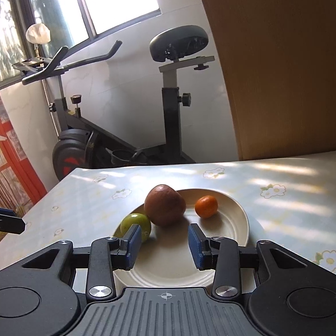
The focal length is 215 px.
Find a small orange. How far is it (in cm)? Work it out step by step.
Location: (206, 206)
Opposite edges: (196, 213), (216, 200)
Size in pixels = √((216 - 196)² + (213 - 200)²) = 24 px
Physical size ≈ 3.6 cm
Depth = focal length · physical size / size in pixels = 215 · 3.6 / 24 = 32.2 cm
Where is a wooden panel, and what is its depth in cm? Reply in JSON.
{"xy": [289, 63], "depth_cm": 31.8}
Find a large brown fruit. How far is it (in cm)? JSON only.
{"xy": [165, 209], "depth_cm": 30.1}
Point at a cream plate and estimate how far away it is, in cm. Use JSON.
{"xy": [220, 221], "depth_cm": 29.7}
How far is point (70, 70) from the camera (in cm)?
111.1
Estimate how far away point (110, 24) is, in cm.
103.0
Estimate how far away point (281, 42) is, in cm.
29.9
